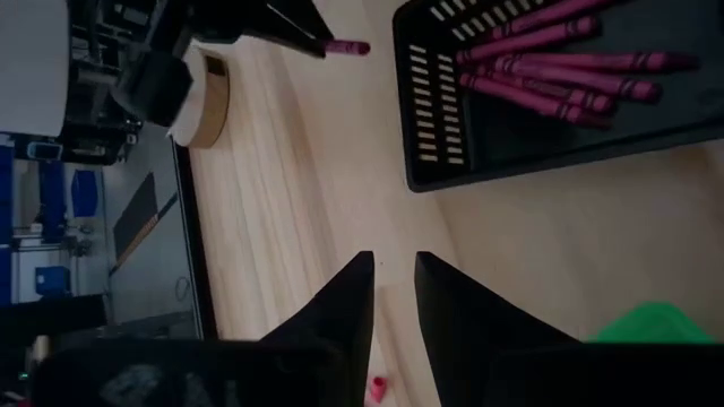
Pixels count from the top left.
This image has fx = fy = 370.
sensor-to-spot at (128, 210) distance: 390.4 centimetres
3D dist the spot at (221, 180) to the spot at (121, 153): 412.1 centimetres
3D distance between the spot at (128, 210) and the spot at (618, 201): 457.5 centimetres
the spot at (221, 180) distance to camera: 49.8 centimetres
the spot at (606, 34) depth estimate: 18.9 centimetres
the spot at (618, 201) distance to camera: 18.4 centimetres
